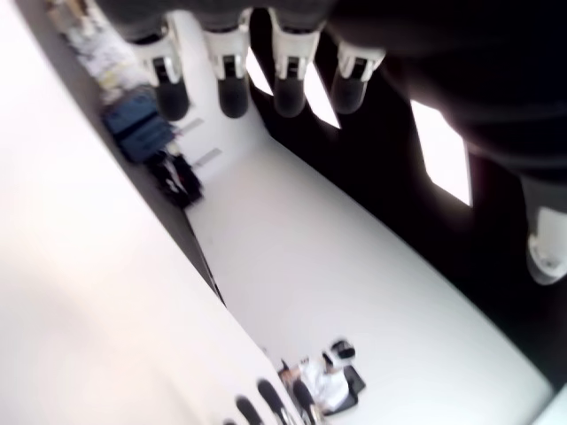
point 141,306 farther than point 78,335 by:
131 millimetres.
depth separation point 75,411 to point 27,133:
121 millimetres.
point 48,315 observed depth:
150 millimetres.
